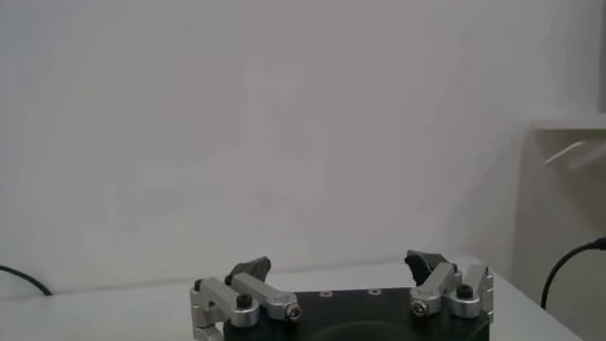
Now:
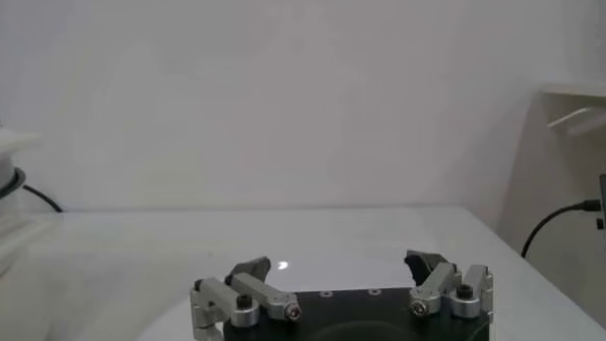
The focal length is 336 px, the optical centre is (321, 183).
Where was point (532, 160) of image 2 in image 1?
[535, 199]
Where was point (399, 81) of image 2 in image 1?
[387, 133]
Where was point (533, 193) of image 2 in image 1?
[542, 234]
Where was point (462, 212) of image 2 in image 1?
[469, 260]
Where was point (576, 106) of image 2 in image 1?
[570, 141]
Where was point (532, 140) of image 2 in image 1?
[531, 179]
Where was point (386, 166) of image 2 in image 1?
[384, 218]
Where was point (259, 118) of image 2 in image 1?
[250, 180]
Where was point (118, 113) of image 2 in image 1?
[108, 187]
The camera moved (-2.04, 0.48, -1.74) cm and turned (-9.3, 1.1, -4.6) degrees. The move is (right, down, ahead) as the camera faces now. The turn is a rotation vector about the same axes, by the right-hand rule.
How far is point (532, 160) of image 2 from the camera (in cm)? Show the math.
Match in image 1: (535, 199)
Lens distortion: small
Without the rotation = (535, 199) rotated by (9.3, -1.1, 4.6) degrees = (527, 161)
Disparity in x = 527 − 532 = -5 px, too small to triangulate
Depth ≈ 58.7 cm
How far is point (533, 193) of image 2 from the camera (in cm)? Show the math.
Match in image 1: (542, 234)
Lens distortion: small
Without the rotation = (542, 234) rotated by (9.3, -1.1, 4.6) degrees = (527, 196)
Disparity in x = 527 − 533 = -6 px, too small to triangulate
Depth ≈ 60.5 cm
